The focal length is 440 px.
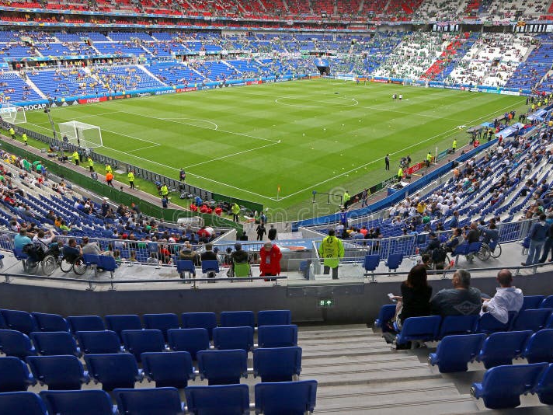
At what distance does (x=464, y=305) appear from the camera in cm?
688

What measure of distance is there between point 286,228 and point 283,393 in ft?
58.0

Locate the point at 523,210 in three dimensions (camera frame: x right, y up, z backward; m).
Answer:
(9.80, -0.11, -17.20)

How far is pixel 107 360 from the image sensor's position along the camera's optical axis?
6.20 m

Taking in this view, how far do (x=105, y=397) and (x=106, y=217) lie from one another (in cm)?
1704

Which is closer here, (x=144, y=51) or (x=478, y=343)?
(x=478, y=343)

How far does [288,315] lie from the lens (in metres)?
8.00

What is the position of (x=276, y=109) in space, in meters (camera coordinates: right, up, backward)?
(0.07, 11.81, -53.49)

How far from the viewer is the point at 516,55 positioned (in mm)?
76386

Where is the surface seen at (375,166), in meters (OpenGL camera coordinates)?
(7.51, 3.09, -33.23)

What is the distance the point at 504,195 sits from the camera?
68.5 ft

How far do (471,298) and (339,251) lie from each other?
3.82m

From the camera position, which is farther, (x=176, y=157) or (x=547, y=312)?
(x=176, y=157)

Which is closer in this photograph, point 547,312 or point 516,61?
point 547,312

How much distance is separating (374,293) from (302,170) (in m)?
23.5

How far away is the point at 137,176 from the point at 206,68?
174 feet

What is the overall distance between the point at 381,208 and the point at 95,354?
2136 cm

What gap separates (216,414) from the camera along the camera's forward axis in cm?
543

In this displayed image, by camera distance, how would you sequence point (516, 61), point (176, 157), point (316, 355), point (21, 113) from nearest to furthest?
point (316, 355)
point (176, 157)
point (21, 113)
point (516, 61)

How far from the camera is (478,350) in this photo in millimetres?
6417

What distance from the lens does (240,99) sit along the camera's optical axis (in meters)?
60.3

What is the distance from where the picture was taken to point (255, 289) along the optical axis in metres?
9.11

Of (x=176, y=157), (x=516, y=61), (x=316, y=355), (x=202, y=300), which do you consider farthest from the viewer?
(x=516, y=61)
